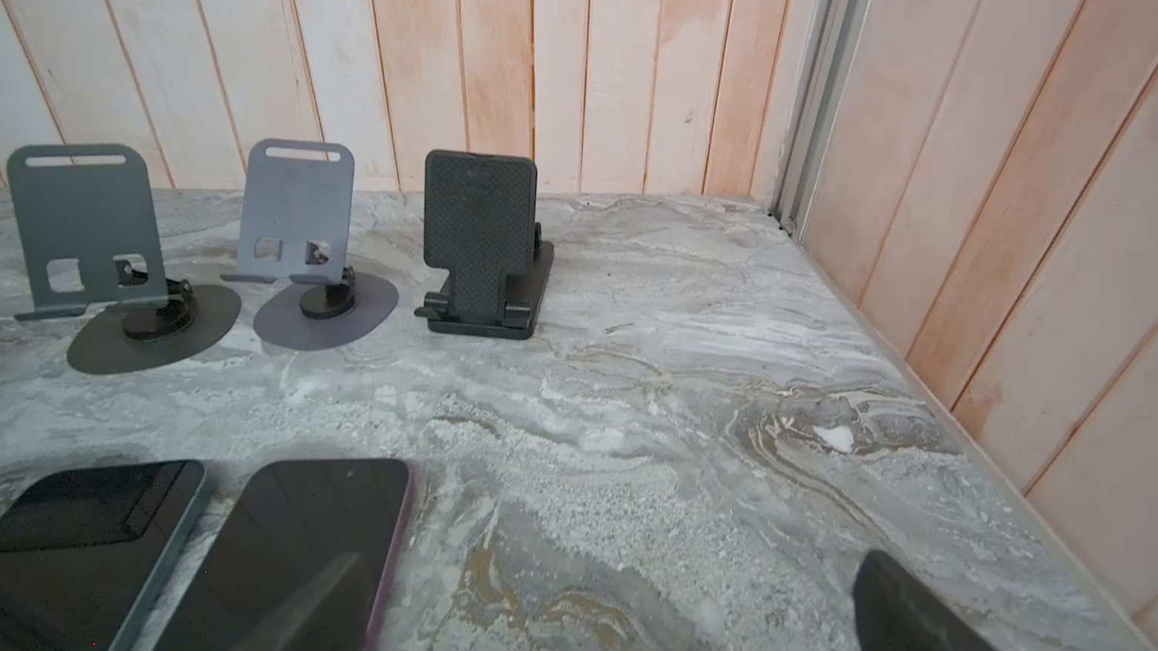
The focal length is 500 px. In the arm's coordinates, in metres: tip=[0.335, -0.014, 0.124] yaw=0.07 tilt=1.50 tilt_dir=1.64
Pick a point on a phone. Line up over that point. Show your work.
Phone: at (37, 612)
Going straight down, the gripper lands: below the image
Error right in the image ≈ -0.209 m
Error up in the image ≈ 0.045 m
Image right, in the arm's axes = (cos(yaw), sin(yaw)) = (cos(0.07), sin(0.07)) = (0.998, 0.070)
Image up, in the arm's axes = (-sin(yaw), cos(yaw)) = (-0.070, 0.998)
Move = error right × image right + error up × image up = -0.209 × (0.998, 0.070) + 0.045 × (-0.070, 0.998) = (-0.212, 0.030) m
Target = tip + move = (0.335, -0.014) + (-0.212, 0.030) = (0.123, 0.016) m
Distance to move = √((-0.212)² + 0.030²) = 0.214 m
Already lined up (within 0.02 m)? 0.214 ≥ 0.02, so no
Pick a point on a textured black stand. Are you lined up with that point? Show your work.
Textured black stand: at (482, 228)
Going straight down, the gripper lands: below the image
Error right in the image ≈ -0.085 m
Error up in the image ≈ 0.236 m
Image right, in the arm's axes = (cos(yaw), sin(yaw)) = (cos(0.07), sin(0.07)) = (0.998, 0.070)
Image up, in the arm's axes = (-sin(yaw), cos(yaw)) = (-0.070, 0.998)
Move = error right × image right + error up × image up = -0.085 × (0.998, 0.070) + 0.236 × (-0.070, 0.998) = (-0.101, 0.230) m
Target = tip + move = (0.335, -0.014) + (-0.101, 0.230) = (0.234, 0.216) m
Distance to move = √((-0.101)² + 0.230²) = 0.251 m
Lined up (within 0.02 m)? 0.251 ≥ 0.02, so no
